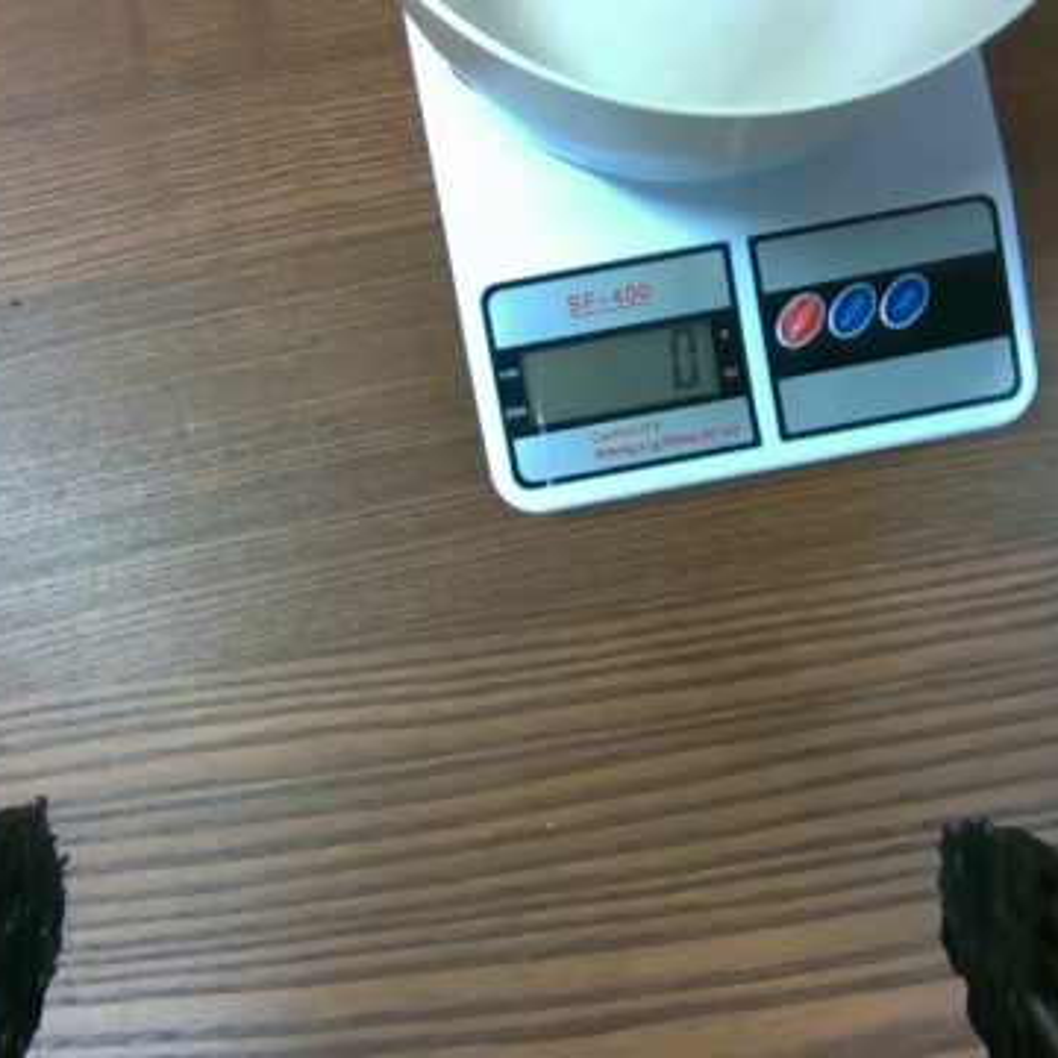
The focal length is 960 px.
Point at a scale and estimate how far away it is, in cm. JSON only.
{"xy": [768, 321], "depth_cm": 25.7}
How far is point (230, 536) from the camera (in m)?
0.276
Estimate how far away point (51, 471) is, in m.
0.277
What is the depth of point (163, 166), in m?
0.280
